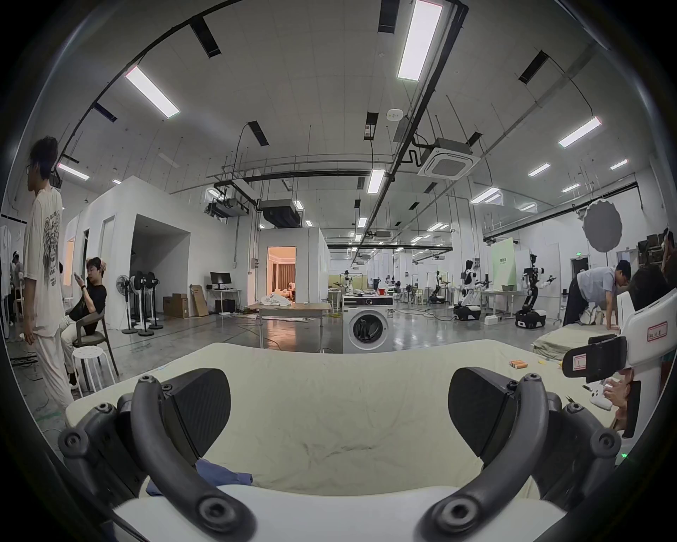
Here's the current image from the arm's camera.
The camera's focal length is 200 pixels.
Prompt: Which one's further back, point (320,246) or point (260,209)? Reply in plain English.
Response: When point (320,246) and point (260,209) are compared by camera distance, the farther is point (320,246).

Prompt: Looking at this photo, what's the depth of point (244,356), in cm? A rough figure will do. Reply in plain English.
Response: The estimated depth of point (244,356) from the camera is 100 cm.

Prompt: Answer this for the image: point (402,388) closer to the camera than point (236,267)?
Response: Yep.

